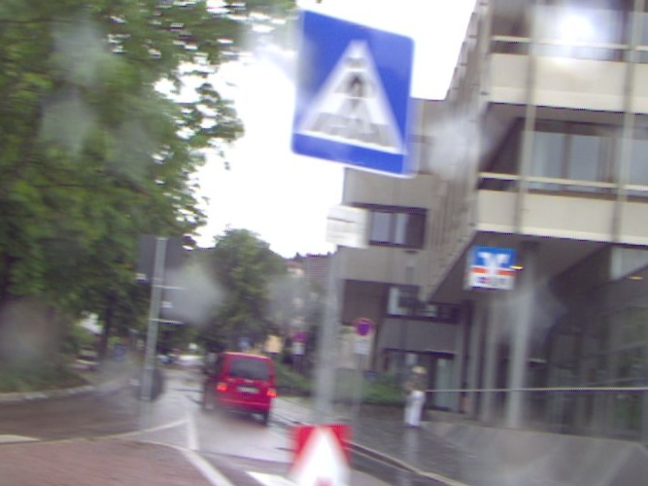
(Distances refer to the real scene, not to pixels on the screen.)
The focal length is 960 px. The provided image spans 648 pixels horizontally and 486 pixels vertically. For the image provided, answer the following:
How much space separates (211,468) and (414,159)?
951cm

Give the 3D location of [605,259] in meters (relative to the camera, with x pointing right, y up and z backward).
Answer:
(8.09, -0.52, -28.60)

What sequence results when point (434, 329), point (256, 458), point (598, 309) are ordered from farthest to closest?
point (434, 329) > point (598, 309) > point (256, 458)

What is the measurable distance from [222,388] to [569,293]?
1488 cm

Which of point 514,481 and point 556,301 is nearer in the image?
point 514,481

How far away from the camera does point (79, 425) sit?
1867 centimetres

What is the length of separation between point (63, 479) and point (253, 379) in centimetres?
1647

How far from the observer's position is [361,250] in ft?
154

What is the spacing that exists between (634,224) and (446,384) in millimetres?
21621

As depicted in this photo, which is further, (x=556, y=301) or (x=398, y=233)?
(x=398, y=233)

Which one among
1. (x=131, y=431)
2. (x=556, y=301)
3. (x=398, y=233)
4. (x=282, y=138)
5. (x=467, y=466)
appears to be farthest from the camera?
(x=398, y=233)

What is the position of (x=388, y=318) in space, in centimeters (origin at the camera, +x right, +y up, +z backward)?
(302, -351, -4654)

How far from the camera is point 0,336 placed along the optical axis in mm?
29607

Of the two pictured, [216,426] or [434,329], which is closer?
[216,426]

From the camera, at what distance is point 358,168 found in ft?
16.7

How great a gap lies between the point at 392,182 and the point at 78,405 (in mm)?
21572

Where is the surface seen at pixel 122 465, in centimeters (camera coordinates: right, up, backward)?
(-276, -290, -1270)

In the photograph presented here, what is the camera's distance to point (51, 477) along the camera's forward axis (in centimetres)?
1031

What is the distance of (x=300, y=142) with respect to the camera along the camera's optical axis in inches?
196

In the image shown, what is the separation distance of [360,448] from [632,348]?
22.5ft

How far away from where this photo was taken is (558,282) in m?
32.7

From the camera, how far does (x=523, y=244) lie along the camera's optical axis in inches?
1080

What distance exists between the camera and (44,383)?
90.3ft
